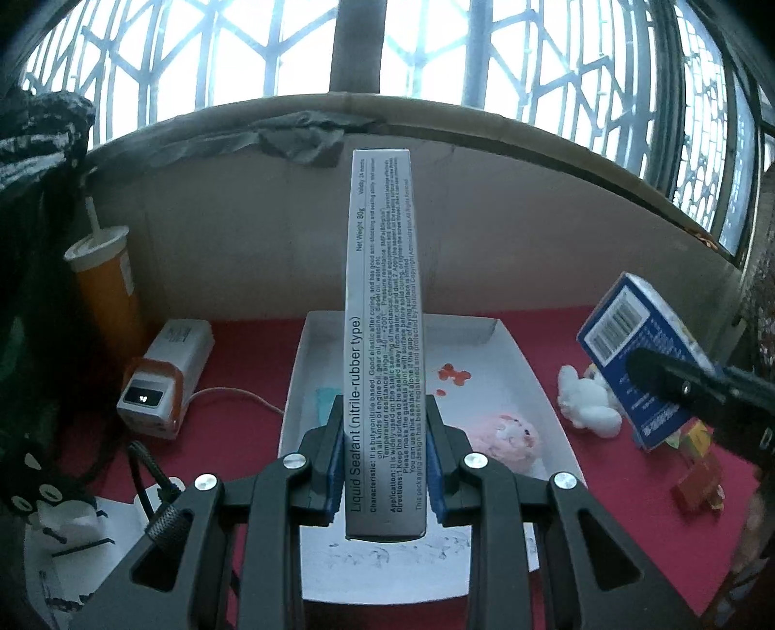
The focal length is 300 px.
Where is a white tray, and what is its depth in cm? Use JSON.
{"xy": [340, 572], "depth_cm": 16.6}
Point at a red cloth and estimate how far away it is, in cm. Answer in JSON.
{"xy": [230, 436], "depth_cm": 24.8}
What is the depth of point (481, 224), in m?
0.386
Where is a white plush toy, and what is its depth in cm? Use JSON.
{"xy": [587, 403], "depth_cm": 27.4}
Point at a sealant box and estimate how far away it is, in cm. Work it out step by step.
Pixel: (383, 309)
Opposite edges: (343, 345), (422, 344)
Span in pixels = √((422 − 343)² + (345 − 344)²) = 79 px
Actual span ≈ 2.8 cm
Distance from the camera = focal length × actual span / span in pixels = 300 × 2.8 / 79 = 10.6 cm
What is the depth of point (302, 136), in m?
0.269
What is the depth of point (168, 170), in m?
0.249
